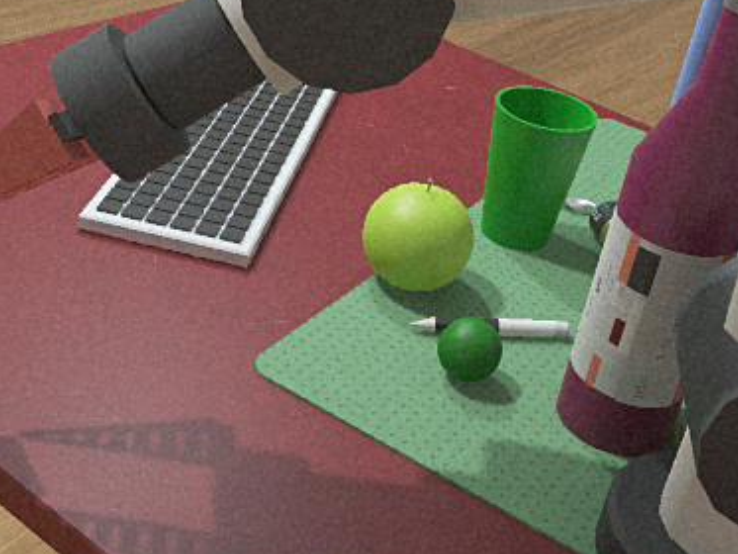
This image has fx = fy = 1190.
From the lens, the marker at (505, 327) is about 84 cm away.
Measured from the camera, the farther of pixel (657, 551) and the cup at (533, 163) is the cup at (533, 163).
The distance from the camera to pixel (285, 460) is 70 cm.
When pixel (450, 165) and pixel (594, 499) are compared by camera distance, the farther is pixel (450, 165).
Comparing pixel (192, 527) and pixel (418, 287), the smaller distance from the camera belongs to pixel (192, 527).
